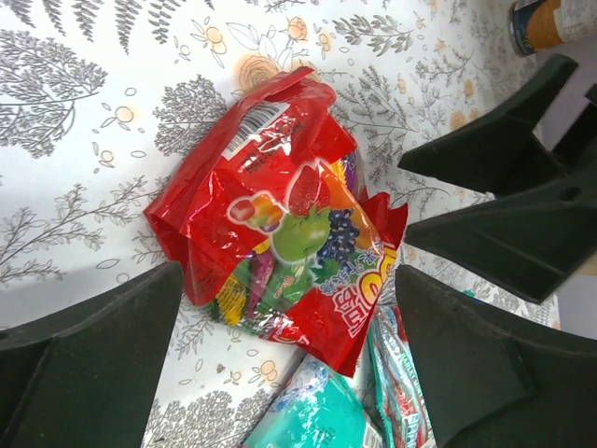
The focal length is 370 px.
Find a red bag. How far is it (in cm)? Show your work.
Position in the image: (284, 259)
Edges: (201, 142), (377, 296)
Span in the image = sqrt((377 - 201)^2 + (296 - 142)^2) = 234 px
True span: about 14.1 cm
Depth = focal length * true span / span in the image = 370 * 14.1 / 234 = 22.3 cm
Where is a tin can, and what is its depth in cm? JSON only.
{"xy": [542, 23], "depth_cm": 45.4}
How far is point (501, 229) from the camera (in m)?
0.19
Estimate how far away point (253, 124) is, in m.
0.19
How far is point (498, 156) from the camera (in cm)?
26.3
